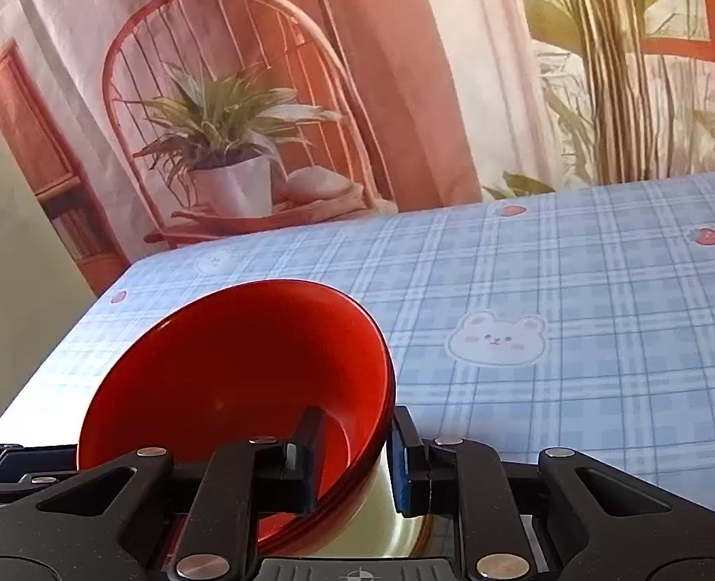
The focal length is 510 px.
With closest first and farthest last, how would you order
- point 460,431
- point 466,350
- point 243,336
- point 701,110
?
point 243,336 → point 460,431 → point 466,350 → point 701,110

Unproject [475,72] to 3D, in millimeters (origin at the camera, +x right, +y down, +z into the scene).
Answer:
(127, -235, 507)

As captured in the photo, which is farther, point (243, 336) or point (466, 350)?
point (466, 350)

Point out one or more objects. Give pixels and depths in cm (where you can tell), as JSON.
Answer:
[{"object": "green bowl", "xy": [370, 531]}, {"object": "red bowls", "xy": [241, 387], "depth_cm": 19.9}]

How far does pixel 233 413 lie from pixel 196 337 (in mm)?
34

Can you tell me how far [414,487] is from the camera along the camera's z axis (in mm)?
94

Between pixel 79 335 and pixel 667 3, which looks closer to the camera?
pixel 667 3

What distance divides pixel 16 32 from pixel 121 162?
322 mm

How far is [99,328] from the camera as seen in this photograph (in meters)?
0.545

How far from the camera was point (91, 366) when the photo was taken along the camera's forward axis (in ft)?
1.573

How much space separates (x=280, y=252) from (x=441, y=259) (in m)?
0.189

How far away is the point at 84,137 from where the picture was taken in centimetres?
76.3

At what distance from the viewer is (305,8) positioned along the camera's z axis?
0.512 m

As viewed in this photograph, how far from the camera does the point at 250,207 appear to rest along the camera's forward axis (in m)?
0.721

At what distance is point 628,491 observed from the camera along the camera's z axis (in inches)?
2.86

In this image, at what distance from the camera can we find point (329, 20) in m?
0.514

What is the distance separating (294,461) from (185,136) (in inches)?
26.74

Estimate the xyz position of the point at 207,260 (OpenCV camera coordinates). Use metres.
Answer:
(-0.178, -0.036, 0.590)
